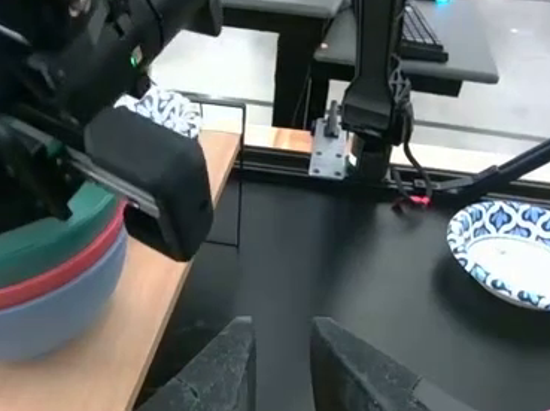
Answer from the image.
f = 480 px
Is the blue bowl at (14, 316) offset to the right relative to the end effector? No
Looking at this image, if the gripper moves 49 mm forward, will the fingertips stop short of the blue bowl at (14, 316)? Yes
